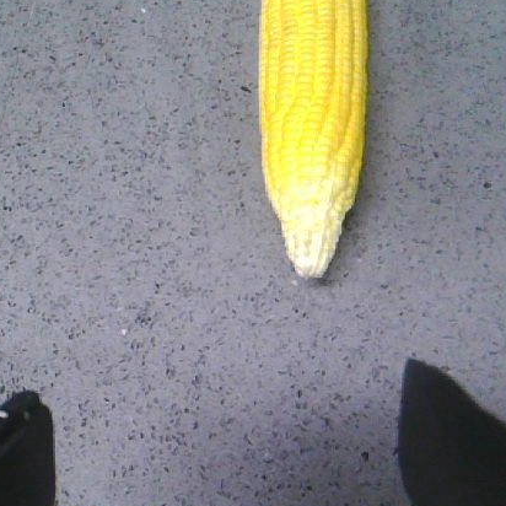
Calculate the end-effector-frame translation, excluding approach, that aligns the gripper with the corn @ (313, 23). Give it in centimeters. No need to be exact. Format: JSON Count left and up as positive. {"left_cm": -4, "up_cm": 8}
how far ahead of the gripper tips is the corn @ (313, 23) along its axis
Give it in centimeters. No need to be exact. Format: JSON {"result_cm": 20}
